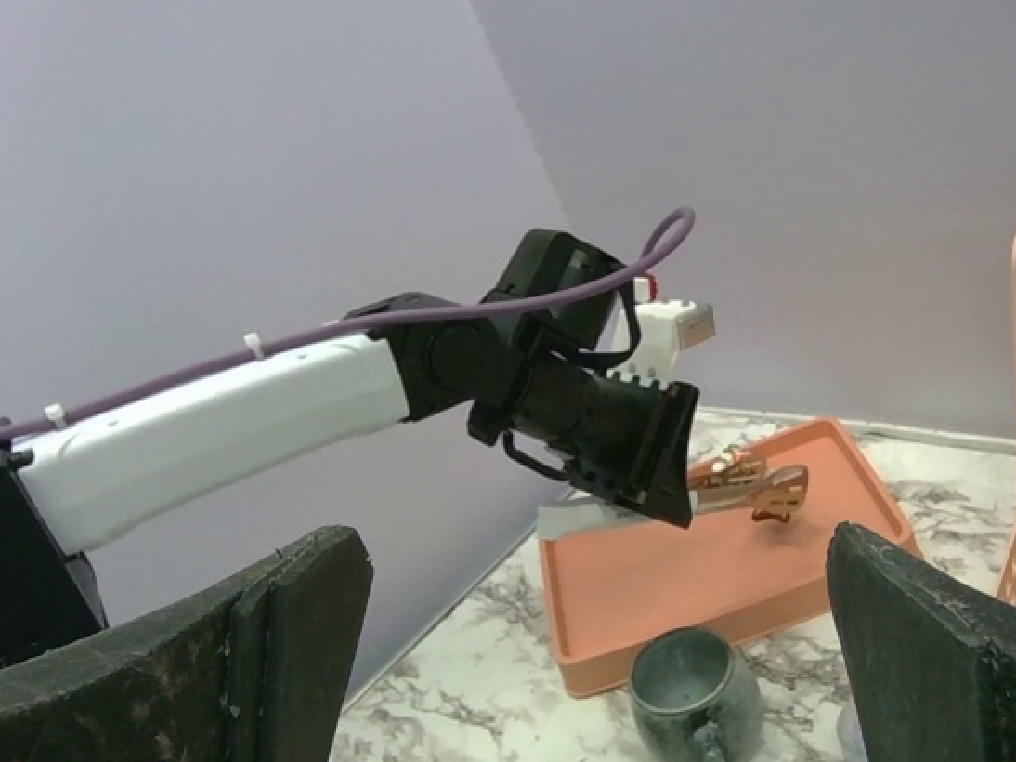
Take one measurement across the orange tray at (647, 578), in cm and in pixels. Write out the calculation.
True size ≈ 34.3 cm
Edge pixels: (552, 636), (884, 485)
Size in pixels = √((884 - 552)² + (636 - 485)²) = 365 px
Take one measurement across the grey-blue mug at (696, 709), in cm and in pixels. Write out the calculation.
True size ≈ 9.5 cm
Edge pixels: (632, 709), (762, 709)
Size in pixels = 762 - 632 = 130 px
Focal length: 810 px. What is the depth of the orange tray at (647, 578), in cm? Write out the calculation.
Distance from the camera = focal length × true size / size in pixels = 810 × 34.3 / 365 = 76.1 cm
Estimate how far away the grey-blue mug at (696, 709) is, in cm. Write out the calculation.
Distance from the camera = focal length × true size / size in pixels = 810 × 9.5 / 130 = 59.2 cm
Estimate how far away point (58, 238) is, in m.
0.63
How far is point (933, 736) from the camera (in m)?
0.10
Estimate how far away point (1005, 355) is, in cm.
74.3
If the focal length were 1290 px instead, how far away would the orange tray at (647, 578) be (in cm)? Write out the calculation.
Distance from the camera = focal length × true size / size in pixels = 1290 × 34.3 / 365 = 121.2 cm
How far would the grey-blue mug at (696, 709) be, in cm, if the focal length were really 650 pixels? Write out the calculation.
Distance from the camera = focal length × true size / size in pixels = 650 × 9.5 / 130 = 47.5 cm
